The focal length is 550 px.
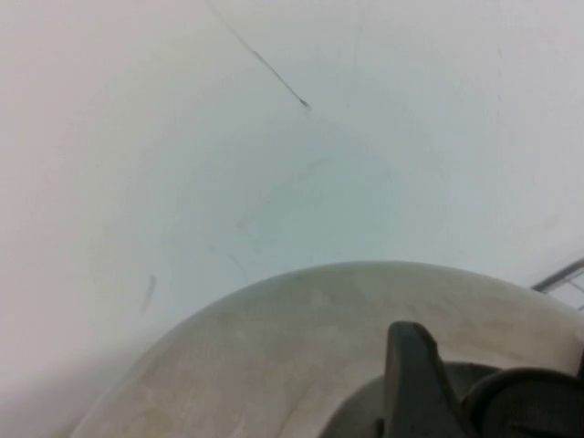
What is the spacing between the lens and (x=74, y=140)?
1.038ft

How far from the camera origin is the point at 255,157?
0.380 metres

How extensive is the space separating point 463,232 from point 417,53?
0.195 m

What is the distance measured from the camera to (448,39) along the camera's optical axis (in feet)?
1.464

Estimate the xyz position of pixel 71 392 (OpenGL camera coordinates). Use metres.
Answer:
(-0.135, -0.104, -0.347)

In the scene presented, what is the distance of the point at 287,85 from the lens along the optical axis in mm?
381

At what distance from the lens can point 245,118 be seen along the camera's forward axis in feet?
1.214

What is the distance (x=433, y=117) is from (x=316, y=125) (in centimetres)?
12.2

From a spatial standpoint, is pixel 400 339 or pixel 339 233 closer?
pixel 400 339

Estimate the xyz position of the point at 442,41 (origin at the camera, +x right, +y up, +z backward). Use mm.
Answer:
(123, 148, -443)

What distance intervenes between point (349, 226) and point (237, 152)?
4.62 inches

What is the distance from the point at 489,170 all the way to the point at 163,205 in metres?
0.331

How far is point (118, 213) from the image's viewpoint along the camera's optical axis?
34.0 centimetres

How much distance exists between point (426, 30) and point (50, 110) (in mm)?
285

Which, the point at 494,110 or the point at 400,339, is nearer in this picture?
the point at 400,339

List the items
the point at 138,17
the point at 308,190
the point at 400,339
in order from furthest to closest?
the point at 308,190
the point at 138,17
the point at 400,339

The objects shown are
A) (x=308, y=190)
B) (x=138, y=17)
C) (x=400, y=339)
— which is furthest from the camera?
(x=308, y=190)

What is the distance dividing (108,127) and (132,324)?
0.129m

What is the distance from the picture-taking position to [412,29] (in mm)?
426

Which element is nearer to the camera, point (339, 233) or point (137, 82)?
point (137, 82)

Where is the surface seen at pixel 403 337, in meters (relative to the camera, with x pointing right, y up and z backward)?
(0.022, -0.021, -0.103)

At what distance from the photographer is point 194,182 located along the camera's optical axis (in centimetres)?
36.2

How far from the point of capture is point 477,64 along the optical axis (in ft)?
1.548
